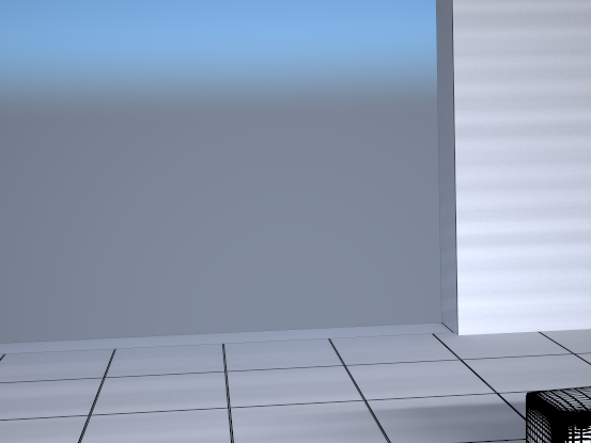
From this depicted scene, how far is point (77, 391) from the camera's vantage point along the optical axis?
450 cm

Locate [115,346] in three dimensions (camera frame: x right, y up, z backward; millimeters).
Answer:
(-1019, -707, -5386)

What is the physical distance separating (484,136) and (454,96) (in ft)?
0.93

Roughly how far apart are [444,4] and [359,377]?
2.22 metres

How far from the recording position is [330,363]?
4.88m

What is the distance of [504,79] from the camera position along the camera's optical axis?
5.29 meters

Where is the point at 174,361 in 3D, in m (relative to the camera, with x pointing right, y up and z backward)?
(-0.64, -0.74, -5.01)

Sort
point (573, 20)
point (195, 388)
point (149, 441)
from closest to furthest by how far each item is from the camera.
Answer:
1. point (149, 441)
2. point (195, 388)
3. point (573, 20)

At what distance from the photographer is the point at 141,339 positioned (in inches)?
218

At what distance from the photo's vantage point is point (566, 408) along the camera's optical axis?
2.29 meters

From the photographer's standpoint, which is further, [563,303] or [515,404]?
[563,303]

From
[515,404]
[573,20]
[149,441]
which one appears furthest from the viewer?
[573,20]

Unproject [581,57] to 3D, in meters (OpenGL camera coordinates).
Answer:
(1.63, 0.94, -5.33)

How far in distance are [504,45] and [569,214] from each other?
104cm

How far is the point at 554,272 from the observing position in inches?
214

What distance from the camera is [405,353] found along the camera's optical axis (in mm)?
5039

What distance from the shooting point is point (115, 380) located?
4666 mm

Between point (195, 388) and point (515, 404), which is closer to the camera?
point (515, 404)

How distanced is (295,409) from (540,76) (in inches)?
96.4

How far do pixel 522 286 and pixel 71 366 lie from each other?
2.54m

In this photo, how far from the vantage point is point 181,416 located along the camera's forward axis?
407 cm

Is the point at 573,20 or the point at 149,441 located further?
the point at 573,20

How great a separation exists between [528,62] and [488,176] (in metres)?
0.68
